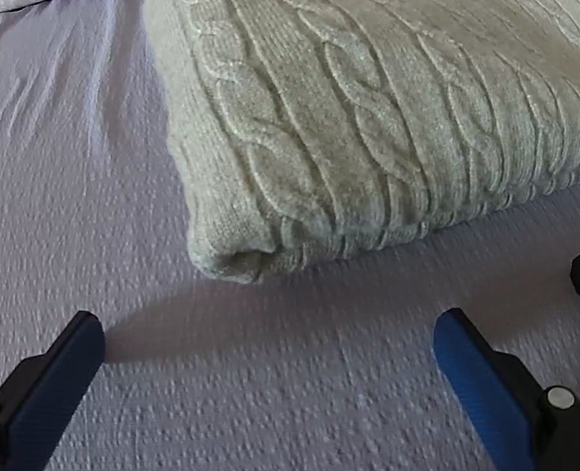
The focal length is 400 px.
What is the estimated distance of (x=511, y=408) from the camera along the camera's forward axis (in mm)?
68

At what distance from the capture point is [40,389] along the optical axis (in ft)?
0.23

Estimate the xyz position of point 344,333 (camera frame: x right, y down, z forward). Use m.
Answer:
(0.016, 0.029, 0.116)

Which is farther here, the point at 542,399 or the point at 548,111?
the point at 548,111

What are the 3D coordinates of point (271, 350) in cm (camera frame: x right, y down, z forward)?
(-0.5, 3.3, 11.1)

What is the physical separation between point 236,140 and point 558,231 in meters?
0.14

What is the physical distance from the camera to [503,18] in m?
0.13

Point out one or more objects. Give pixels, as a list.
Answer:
- cream cable-knit sweater (376, 95)

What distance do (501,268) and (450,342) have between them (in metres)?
0.05

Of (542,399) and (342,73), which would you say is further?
(342,73)

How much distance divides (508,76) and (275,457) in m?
0.13

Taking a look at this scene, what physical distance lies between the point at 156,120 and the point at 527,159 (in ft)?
0.47

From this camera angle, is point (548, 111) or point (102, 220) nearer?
point (548, 111)

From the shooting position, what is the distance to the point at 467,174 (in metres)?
0.10

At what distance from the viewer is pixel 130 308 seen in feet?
0.37

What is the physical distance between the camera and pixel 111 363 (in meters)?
0.10

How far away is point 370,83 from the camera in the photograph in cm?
9.5

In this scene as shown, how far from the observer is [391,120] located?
0.313ft
